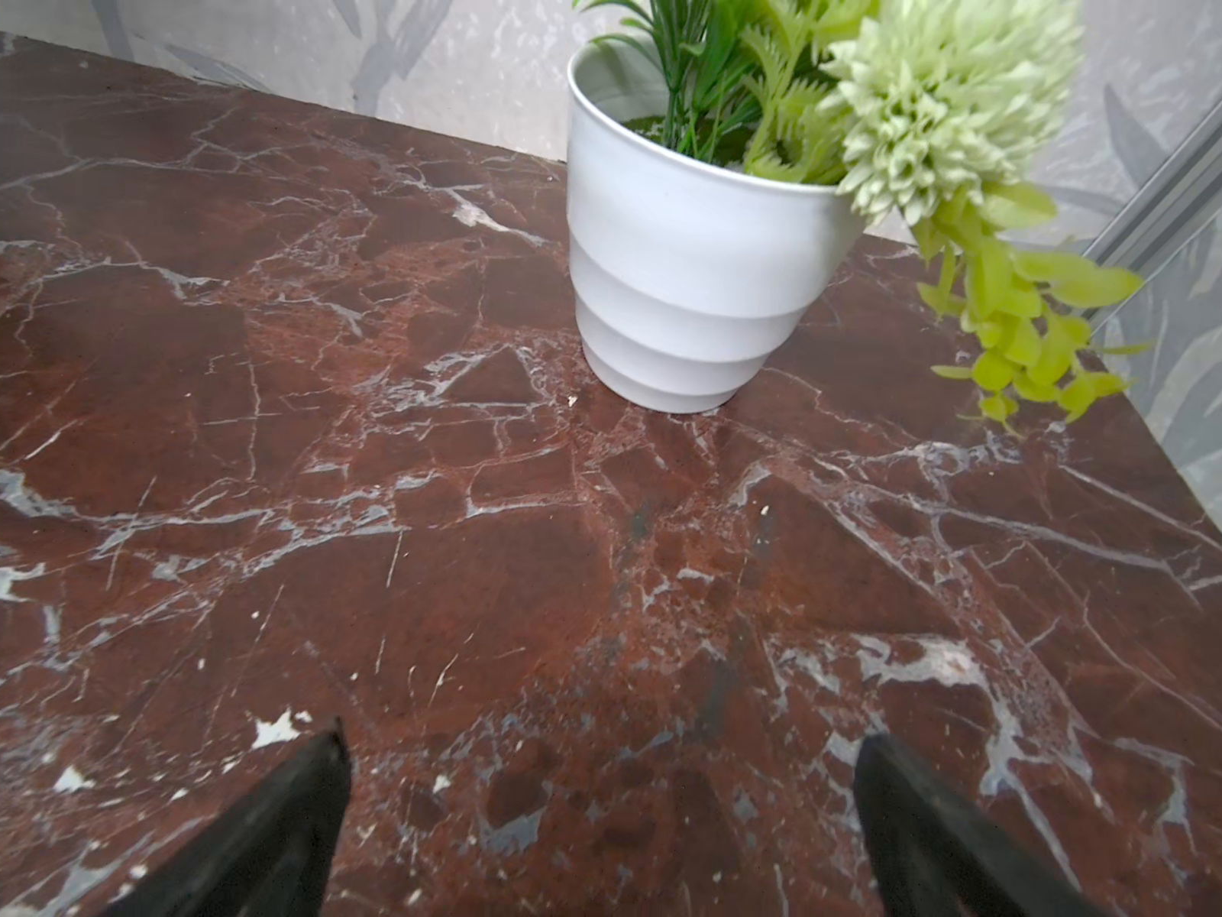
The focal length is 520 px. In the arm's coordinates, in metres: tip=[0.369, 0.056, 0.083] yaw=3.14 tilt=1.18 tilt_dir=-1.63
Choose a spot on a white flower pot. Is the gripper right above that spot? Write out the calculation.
White flower pot: at (708, 253)
Spot straight below the gripper: (553, 825)
Gap right in the picture ≈ 0.039 m
Gap up in the picture ≈ 0.140 m
Picture right, in the arm's axes = (cos(yaw), sin(yaw)) = (cos(3.14), sin(3.14)) = (-1.000, 0.002)
Picture up, in the arm's axes = (-sin(yaw), cos(yaw)) = (-0.002, -1.000)
Move = gap right × picture right + gap up × picture up = 0.039 × (-1.000, 0.002) + 0.140 × (-0.002, -1.000) = (-0.039, -0.140) m
Goal = tip + move = (0.369, 0.056) + (-0.039, -0.140) = (0.330, -0.084) m
Distance to move = √((-0.039)² + (-0.140)²) = 0.145 m
Lined up (within 0.02 m)? 0.145 ≥ 0.02, so no
